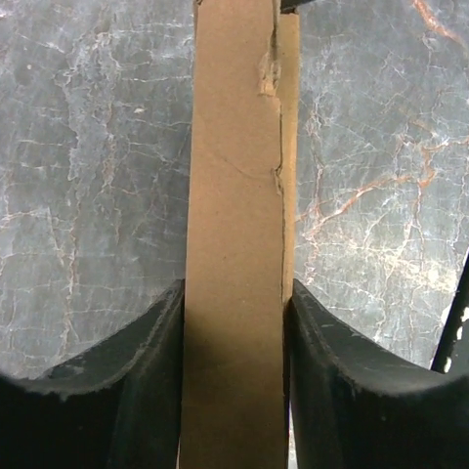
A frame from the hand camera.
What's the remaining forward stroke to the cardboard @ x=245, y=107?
It's 0.7 inches.
